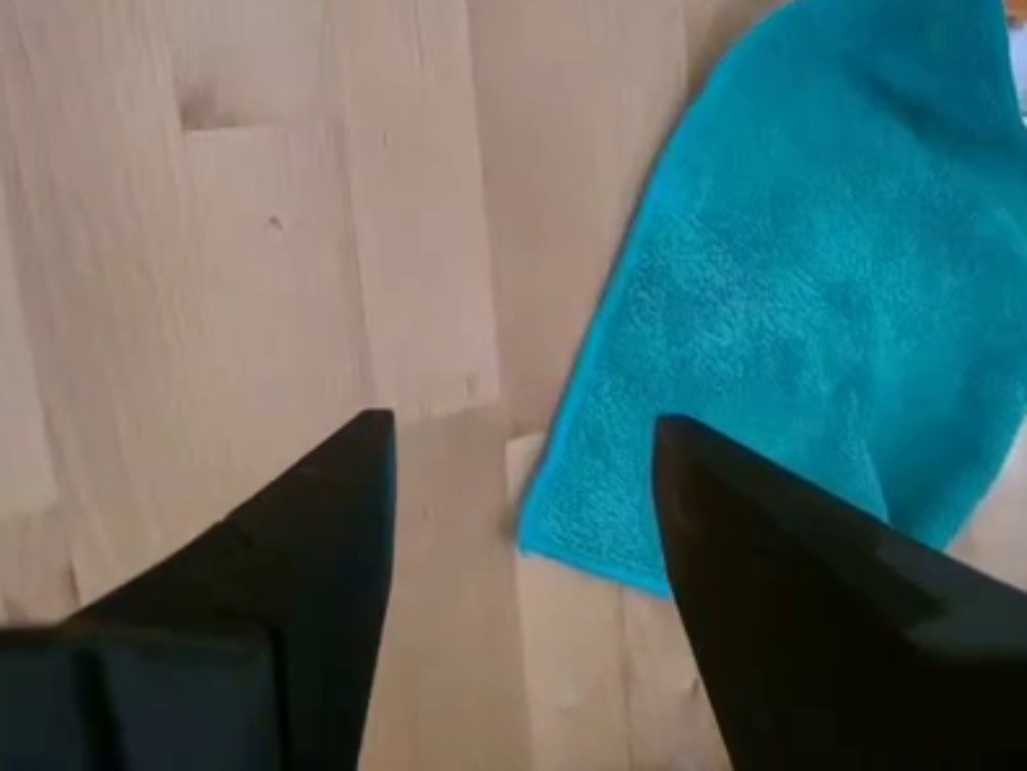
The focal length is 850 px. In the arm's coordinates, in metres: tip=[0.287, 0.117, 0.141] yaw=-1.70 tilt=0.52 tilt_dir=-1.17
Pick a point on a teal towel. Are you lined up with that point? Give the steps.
Teal towel: pixel (831, 281)
Where the gripper would land: (265, 319)
Gap right in the picture ≈ 0.242 m
Gap up in the picture ≈ 0.002 m
Picture right, in the arm's axes = (cos(yaw), sin(yaw)) = (cos(-1.70), sin(-1.70)) = (-0.129, -0.992)
Picture up, in the arm's axes = (-sin(yaw), cos(yaw)) = (0.992, -0.129)
Move = gap right × picture right + gap up × picture up = 0.242 × (-0.129, -0.992) + 0.002 × (0.992, -0.129) = (-0.029, -0.240) m
Target = tip + move = (0.287, 0.117) + (-0.029, -0.240) = (0.258, -0.123) m
Length of the move = √((-0.029)² + (-0.240)²) = 0.242 m
Lined up (within 0.02 m)? 0.242 ≥ 0.02, so no
